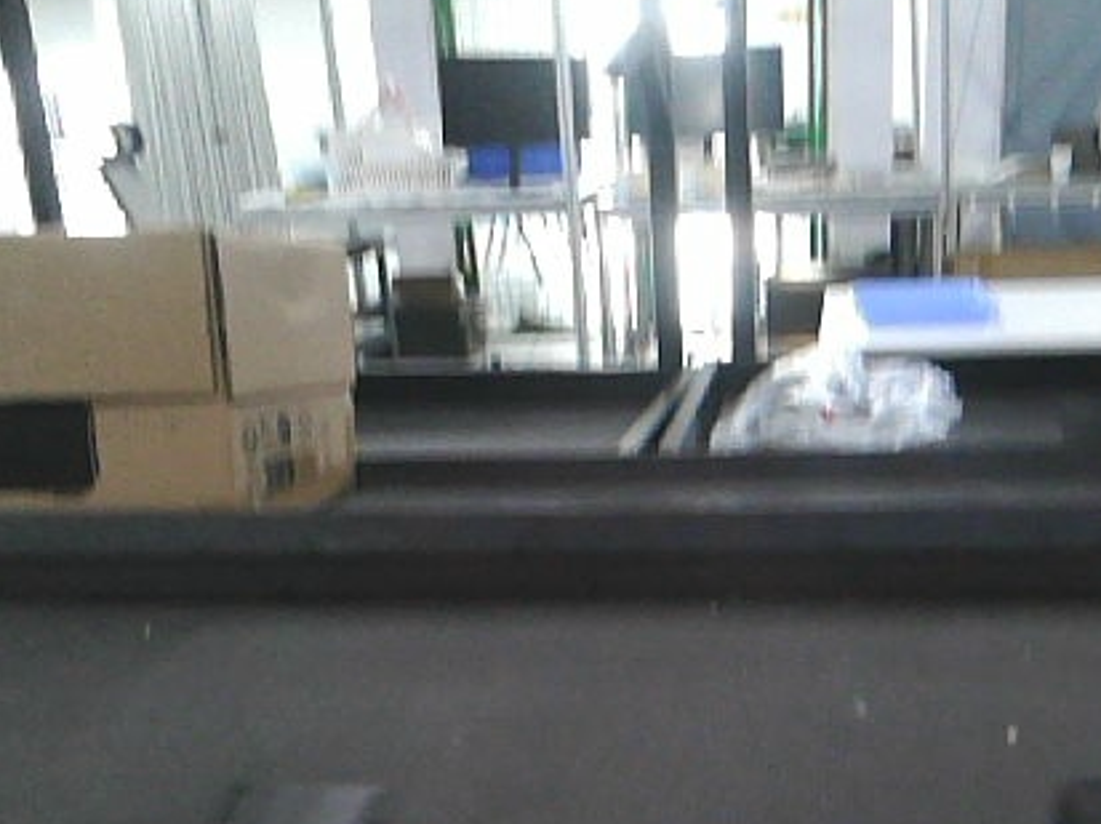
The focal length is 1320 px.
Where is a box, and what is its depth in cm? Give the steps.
Position in the image: (174, 316)
Endpoints: (102, 241), (102, 398)
Apparent size = 398 - 241 = 157 px
Real size ≈ 12.1 cm
Distance from the camera = focal length · real size / apparent size = 1320 · 12.1 / 157 = 101.7 cm
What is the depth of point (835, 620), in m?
0.956
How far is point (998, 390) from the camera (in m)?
1.965
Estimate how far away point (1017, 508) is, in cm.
95.7
